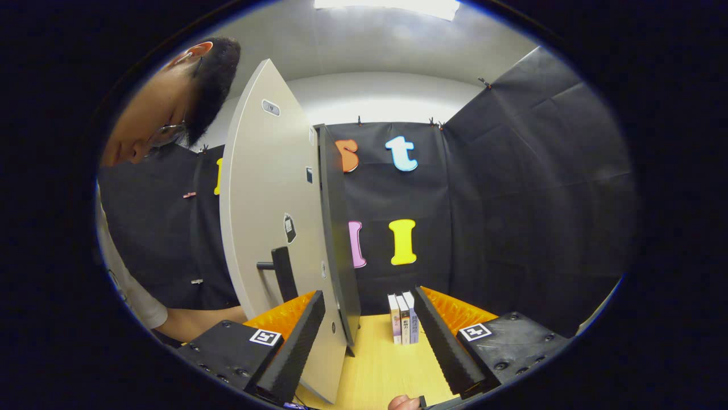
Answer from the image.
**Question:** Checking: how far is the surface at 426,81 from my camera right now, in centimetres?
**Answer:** Roughly 128.7cm from the viewpoint.

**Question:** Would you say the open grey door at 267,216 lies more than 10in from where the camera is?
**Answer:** no

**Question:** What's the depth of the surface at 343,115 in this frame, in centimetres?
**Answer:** Roughly 115.0cm from the viewpoint.

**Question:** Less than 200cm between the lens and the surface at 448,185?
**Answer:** yes

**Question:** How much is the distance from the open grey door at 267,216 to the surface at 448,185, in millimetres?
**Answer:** Looks like 1072mm.

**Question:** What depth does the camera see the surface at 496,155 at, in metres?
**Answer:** Somewhere near 0.602m.

